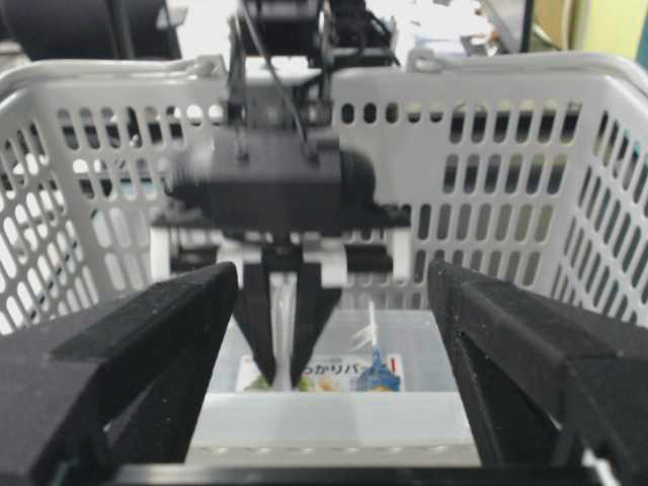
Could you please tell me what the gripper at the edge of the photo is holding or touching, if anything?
The gripper's dark jaws are open and don't appear to be holding anything.
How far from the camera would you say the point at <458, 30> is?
96.6 centimetres
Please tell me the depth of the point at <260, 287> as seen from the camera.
32.2 centimetres
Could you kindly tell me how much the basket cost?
I'm sorry, but I can't tell the basket's price from a photo.
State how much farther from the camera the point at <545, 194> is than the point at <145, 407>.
32.4 centimetres
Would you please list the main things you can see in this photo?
Dark gripper jaws, a slotted plastic basket, a blurry black mechanism, a clear container with a printed label.
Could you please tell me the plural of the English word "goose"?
Geese.
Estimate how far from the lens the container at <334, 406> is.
21.8 centimetres
